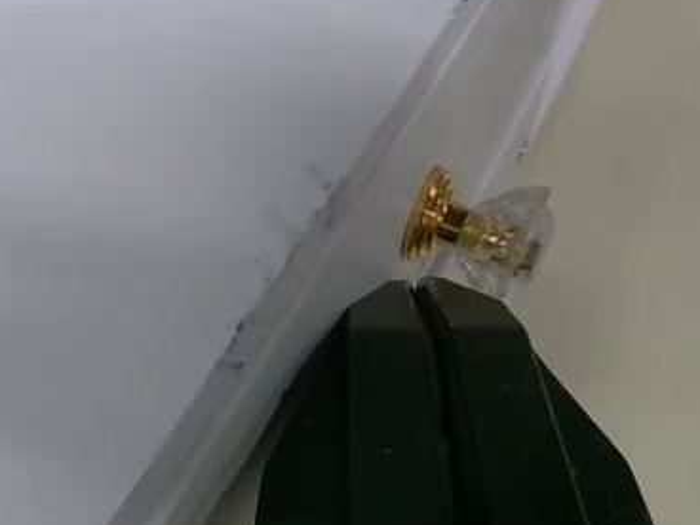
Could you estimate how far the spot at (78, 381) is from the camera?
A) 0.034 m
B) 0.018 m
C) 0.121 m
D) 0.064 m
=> D
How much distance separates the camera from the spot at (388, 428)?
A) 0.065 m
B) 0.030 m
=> A
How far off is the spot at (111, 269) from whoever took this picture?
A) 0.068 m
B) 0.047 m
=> A
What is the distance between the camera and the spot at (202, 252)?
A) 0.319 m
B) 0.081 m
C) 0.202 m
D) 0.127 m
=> B
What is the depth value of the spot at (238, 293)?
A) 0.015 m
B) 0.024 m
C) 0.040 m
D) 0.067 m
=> D
